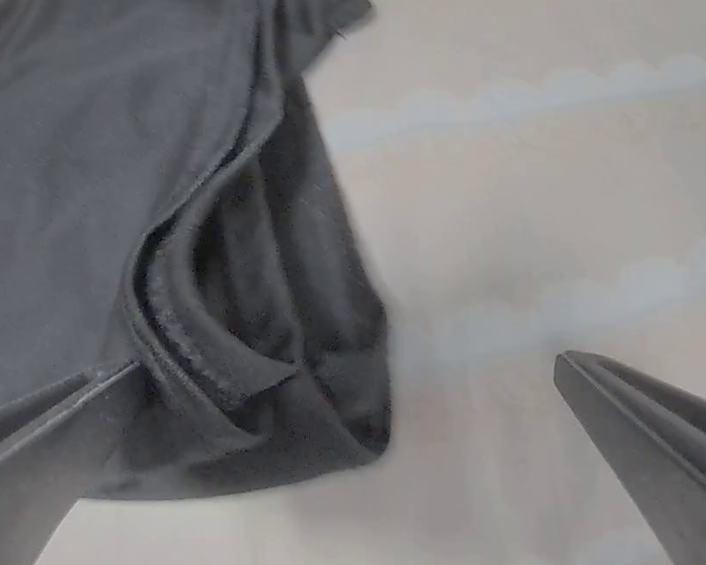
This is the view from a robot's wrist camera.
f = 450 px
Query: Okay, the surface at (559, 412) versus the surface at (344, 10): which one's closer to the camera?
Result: the surface at (559, 412)
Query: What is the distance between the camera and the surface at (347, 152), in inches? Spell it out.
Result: six inches
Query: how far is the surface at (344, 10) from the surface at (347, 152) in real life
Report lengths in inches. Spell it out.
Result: two inches
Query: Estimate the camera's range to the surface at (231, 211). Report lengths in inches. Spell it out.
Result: five inches
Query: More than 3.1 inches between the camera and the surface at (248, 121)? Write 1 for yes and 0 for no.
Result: 1
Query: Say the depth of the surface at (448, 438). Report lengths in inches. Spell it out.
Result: five inches
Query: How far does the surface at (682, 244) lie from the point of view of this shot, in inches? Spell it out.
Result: five inches
